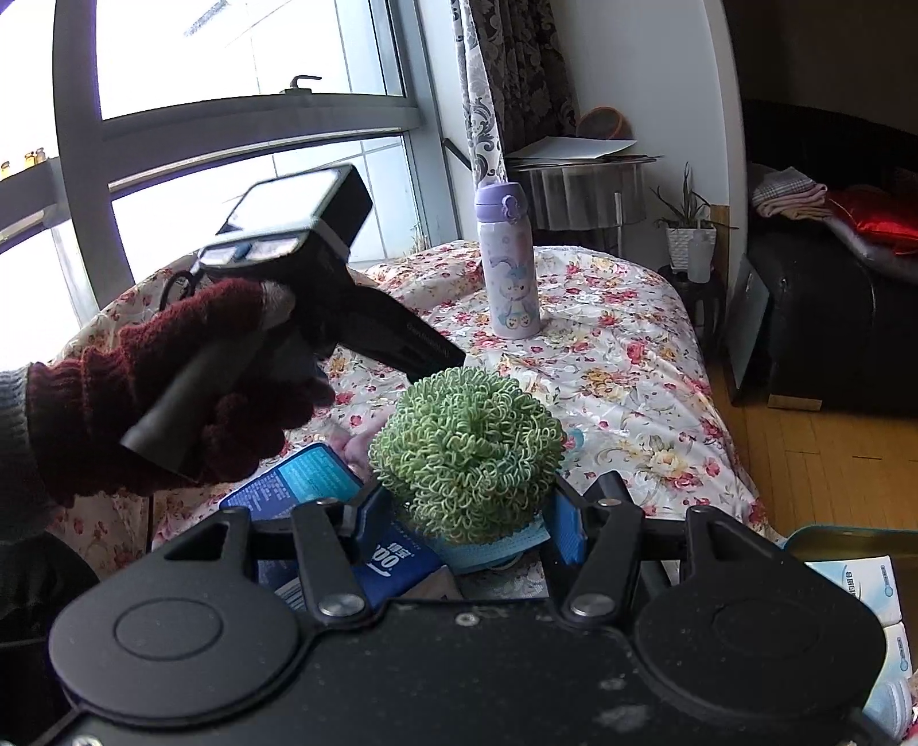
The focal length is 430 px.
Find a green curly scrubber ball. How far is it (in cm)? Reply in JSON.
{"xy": [466, 454], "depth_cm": 11.2}
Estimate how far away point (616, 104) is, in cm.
93.9
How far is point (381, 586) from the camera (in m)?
0.18
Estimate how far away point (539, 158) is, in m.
0.85
